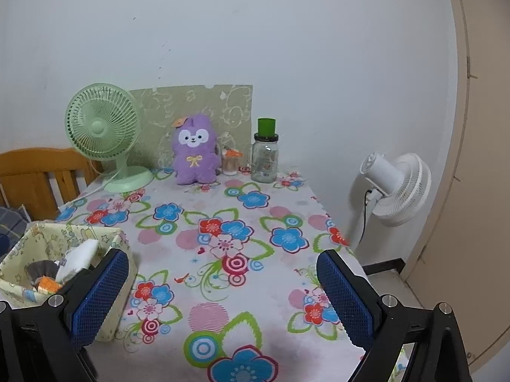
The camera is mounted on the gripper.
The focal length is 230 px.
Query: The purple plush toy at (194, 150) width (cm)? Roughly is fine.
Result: My estimate is 13 cm.
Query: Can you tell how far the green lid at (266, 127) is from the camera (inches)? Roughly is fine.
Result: Around 24 in.
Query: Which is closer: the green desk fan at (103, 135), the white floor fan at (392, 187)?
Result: The closer one is the green desk fan.
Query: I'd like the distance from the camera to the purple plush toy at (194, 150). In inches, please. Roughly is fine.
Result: Roughly 26 in from the viewpoint.
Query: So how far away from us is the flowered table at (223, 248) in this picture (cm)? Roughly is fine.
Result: 43 cm.
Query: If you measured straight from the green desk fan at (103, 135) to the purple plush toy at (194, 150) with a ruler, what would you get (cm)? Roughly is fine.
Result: Just about 26 cm.
